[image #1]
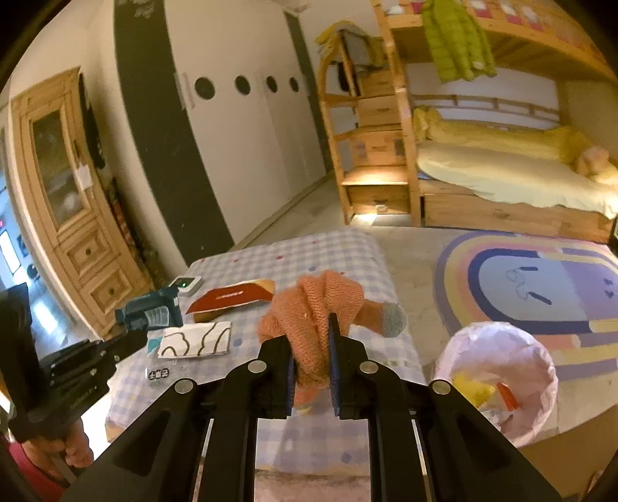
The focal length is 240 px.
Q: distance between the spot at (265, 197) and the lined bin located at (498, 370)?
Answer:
about 1.7 metres
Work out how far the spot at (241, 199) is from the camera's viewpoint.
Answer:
about 1.5 metres
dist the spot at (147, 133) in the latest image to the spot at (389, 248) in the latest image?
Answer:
about 1.4 metres
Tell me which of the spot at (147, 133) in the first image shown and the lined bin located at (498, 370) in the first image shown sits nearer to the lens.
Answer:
the lined bin located at (498, 370) in the first image shown
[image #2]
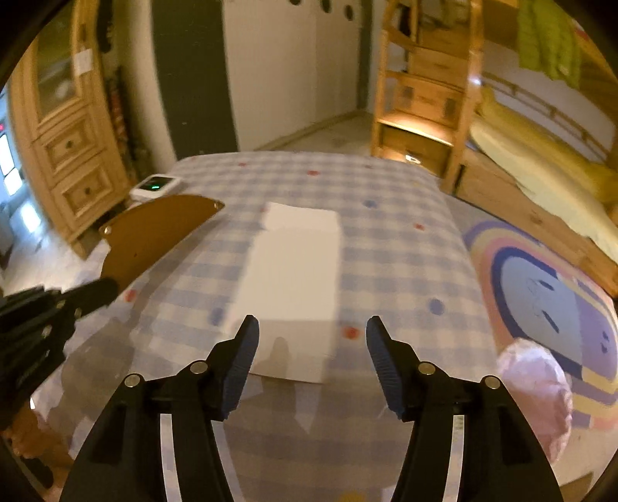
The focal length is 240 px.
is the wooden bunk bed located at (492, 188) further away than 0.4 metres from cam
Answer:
yes
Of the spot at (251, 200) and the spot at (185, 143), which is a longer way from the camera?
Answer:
the spot at (185, 143)
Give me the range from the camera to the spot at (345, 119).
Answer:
about 1.9 metres
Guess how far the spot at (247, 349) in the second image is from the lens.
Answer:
about 0.1 metres
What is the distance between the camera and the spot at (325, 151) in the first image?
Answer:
about 2.5 metres
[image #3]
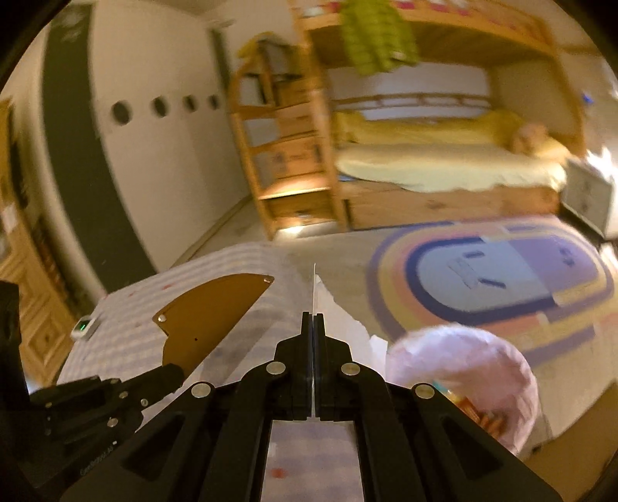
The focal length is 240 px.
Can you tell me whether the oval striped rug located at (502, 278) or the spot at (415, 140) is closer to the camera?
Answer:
the oval striped rug located at (502, 278)
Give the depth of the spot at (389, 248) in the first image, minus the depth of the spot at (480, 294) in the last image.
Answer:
0.5 metres
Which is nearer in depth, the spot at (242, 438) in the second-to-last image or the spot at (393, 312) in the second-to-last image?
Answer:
the spot at (242, 438) in the second-to-last image
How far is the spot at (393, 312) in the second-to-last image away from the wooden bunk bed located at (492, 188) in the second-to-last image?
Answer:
about 1.2 metres
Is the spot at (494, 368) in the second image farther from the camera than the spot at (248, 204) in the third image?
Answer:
no
